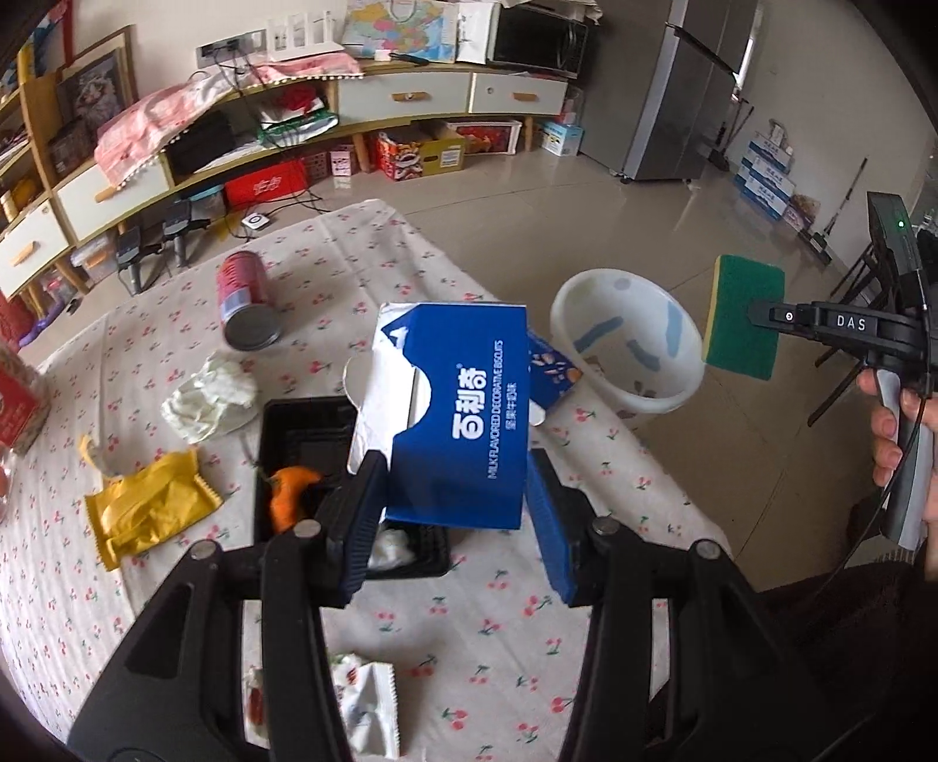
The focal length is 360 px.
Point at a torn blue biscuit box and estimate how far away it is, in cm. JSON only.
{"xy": [438, 393], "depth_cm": 13.2}
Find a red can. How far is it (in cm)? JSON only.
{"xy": [245, 305], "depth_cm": 24.1}
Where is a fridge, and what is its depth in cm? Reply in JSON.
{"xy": [636, 96], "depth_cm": 102.1}
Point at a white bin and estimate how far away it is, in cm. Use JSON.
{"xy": [630, 337], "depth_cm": 45.7}
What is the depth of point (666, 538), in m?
0.214
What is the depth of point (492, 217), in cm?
100.1
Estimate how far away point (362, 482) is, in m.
0.098
